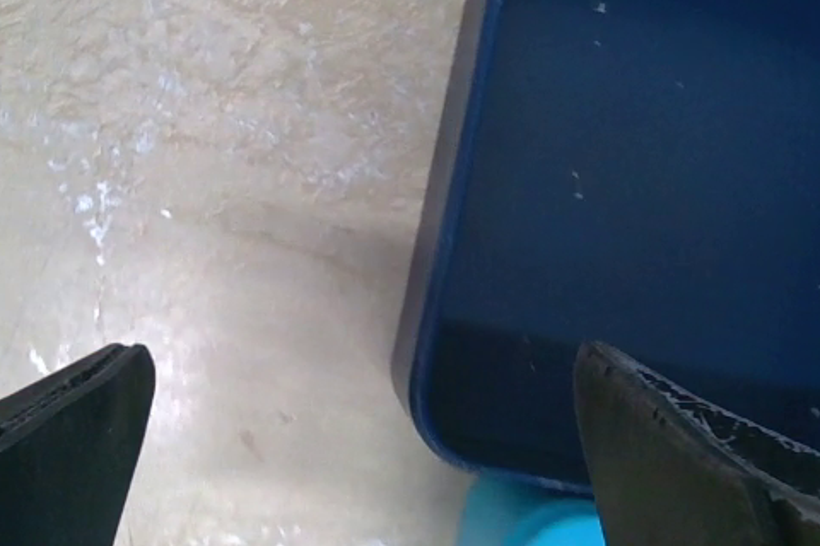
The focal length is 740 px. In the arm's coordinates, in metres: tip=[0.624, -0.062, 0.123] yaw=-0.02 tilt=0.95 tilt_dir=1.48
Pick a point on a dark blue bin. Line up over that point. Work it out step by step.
Dark blue bin: pixel (767, 176)
Spot straight below the gripper: (345, 344)
Offset right in the image ≈ 0.147 m
Offset up in the image ≈ 0.059 m
Image right, in the arm's axes = (cos(yaw), sin(yaw)) = (cos(-0.02), sin(-0.02)) = (1.000, -0.020)
Image up, in the arm's axes = (-sin(yaw), cos(yaw)) = (0.020, 1.000)
Move = offset right * image right + offset up * image up = 0.147 * (1.000, -0.020) + 0.059 * (0.020, 1.000) = (0.148, 0.056) m
Target = tip + move = (0.624, -0.062) + (0.148, 0.056) = (0.772, -0.006) m
Length of the move = sqrt(0.148^2 + 0.056^2) = 0.158 m
Lined up already (within 0.02 m)? 0.158 >= 0.02, so no
